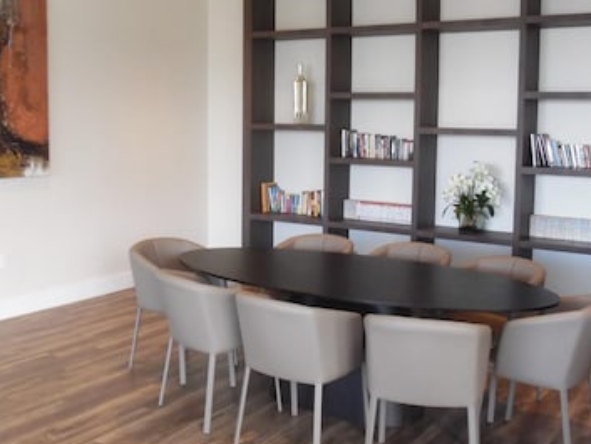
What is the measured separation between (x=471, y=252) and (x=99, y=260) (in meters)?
3.17

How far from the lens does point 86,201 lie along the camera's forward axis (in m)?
6.29

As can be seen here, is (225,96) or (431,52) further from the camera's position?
(225,96)

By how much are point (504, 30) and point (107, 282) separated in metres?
3.98

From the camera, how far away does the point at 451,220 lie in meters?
6.14

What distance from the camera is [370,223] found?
6215mm

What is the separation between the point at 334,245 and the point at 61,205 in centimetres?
245

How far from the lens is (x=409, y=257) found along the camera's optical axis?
4.79 meters

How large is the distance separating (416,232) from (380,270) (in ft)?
6.06

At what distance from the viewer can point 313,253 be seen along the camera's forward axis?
4690 millimetres

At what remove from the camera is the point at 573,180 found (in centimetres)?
552

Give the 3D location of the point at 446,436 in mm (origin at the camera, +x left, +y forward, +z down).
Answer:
(-753, 3717, 1062)

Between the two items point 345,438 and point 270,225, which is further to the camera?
point 270,225

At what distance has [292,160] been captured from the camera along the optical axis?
7067 mm

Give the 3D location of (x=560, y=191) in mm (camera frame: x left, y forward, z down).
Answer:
(-2043, 5611, -234)

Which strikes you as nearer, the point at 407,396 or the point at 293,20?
the point at 407,396

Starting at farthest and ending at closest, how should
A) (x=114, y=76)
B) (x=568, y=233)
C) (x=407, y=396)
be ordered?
(x=114, y=76), (x=568, y=233), (x=407, y=396)

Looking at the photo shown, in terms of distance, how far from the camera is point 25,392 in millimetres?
4277

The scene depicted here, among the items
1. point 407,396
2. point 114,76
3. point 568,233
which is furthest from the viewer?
point 114,76

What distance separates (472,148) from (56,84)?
342 cm

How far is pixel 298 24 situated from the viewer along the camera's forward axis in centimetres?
683

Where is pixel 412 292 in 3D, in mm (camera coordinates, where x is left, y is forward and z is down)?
(-573, 3599, 340)

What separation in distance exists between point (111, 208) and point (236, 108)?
166cm
